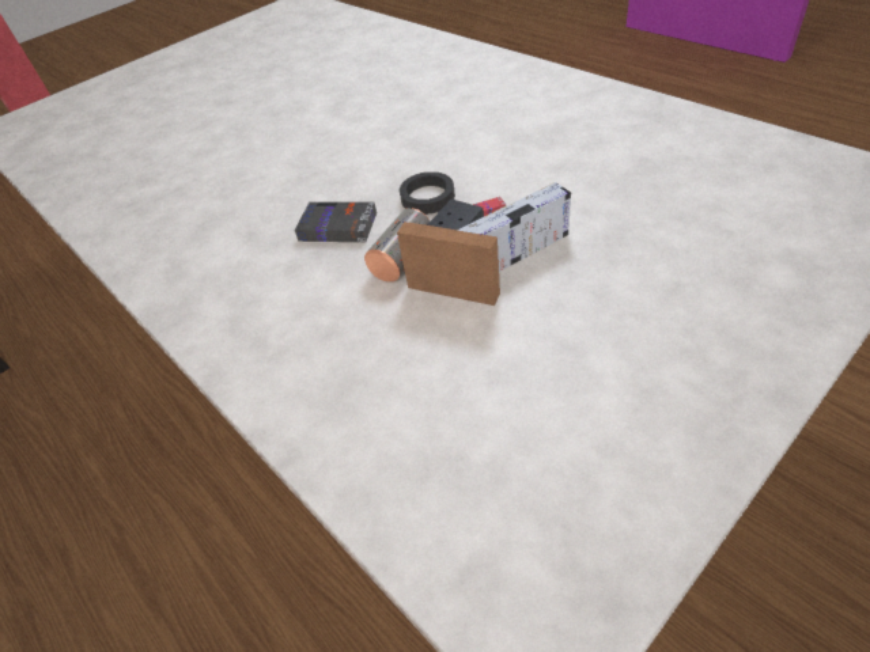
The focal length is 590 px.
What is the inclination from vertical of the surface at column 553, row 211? 0°.
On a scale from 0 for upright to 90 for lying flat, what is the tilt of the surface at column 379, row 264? 1°.
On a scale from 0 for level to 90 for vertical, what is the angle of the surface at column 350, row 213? 0°.
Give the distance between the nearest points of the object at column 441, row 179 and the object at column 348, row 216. 5 centimeters.
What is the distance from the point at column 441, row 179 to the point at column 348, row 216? 19 centimeters.
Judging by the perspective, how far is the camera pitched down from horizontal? 47°.
